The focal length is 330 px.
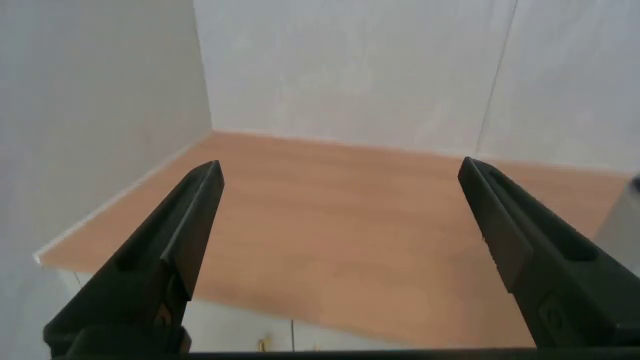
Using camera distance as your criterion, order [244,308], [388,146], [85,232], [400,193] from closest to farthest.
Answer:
[244,308], [85,232], [400,193], [388,146]

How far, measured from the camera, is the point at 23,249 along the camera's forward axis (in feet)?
1.701

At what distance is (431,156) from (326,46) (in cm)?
40.0

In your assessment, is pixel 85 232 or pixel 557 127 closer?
pixel 85 232

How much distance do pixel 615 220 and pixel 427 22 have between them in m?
0.585

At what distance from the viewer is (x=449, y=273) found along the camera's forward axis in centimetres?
50.8

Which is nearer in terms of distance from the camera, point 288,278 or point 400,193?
point 288,278

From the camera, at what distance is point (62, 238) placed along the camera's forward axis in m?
0.567

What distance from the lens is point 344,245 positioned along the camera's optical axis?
557mm

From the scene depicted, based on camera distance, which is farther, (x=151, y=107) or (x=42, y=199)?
(x=151, y=107)

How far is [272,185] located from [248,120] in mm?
328

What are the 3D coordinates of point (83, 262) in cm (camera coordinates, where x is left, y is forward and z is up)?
(38.4, 51.5, -12.6)

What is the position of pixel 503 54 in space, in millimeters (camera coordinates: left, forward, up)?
(-428, 741, 304)

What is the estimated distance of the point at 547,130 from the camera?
0.806 m

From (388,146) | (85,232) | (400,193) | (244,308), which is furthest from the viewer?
(388,146)

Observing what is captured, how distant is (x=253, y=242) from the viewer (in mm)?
557

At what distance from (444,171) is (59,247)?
0.815 meters

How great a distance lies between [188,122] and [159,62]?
180mm

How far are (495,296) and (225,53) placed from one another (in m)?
0.837

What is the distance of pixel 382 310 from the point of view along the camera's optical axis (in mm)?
446

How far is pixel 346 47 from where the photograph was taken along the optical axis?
80.0 cm

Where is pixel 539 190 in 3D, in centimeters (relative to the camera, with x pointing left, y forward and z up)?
(-50.8, 73.5, -1.3)

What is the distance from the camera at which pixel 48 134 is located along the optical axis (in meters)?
0.531
